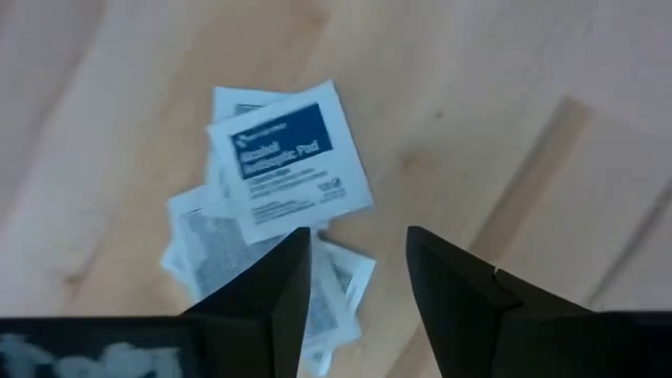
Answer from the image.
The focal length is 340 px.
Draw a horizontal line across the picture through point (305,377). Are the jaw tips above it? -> yes
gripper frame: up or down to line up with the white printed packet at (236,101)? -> up
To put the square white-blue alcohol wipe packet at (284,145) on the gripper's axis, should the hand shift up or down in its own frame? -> up
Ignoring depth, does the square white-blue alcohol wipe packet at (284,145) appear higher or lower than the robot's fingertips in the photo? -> higher
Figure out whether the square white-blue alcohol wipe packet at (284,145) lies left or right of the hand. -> left
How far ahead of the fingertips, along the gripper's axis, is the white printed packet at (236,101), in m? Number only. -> 0.041
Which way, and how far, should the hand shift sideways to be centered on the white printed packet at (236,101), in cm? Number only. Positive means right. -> -4.9
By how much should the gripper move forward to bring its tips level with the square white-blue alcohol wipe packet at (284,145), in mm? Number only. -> 33
